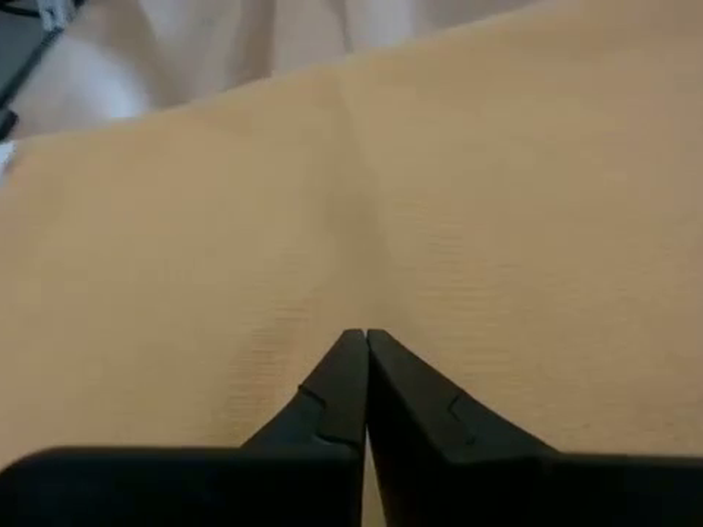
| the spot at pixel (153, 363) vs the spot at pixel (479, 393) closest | the spot at pixel (479, 393) |
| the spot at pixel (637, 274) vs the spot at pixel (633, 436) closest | the spot at pixel (633, 436) |
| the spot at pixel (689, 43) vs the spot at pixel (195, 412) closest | the spot at pixel (195, 412) |
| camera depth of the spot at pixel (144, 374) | 5.7 inches |
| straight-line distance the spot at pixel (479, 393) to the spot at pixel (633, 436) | 1.4 inches |
